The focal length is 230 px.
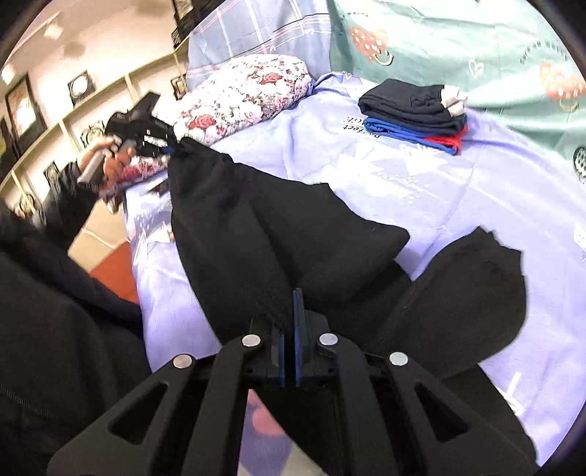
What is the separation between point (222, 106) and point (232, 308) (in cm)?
61.9

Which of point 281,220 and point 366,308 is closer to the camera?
point 366,308

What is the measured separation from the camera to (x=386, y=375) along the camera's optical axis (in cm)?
6.0

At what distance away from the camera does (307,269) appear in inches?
9.27

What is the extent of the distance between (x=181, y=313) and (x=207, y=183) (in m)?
0.195

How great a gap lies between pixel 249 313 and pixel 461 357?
0.213 metres

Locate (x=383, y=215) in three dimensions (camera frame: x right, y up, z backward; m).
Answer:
(0.133, 0.033, -0.301)

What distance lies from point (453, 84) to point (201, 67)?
1.463 meters

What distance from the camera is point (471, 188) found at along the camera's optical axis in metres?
0.284

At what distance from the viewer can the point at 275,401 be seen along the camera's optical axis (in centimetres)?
15.1

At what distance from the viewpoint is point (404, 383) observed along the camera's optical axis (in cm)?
5.2

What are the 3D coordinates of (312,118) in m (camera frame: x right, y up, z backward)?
(0.061, 0.331, -0.555)

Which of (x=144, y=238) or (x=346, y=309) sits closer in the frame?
(x=346, y=309)

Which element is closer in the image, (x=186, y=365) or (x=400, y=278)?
(x=186, y=365)

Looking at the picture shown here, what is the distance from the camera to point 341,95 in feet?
1.949

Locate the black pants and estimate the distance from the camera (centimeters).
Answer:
(256, 220), 27.4 centimeters

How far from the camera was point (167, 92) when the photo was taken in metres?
1.689

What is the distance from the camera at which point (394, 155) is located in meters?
0.383
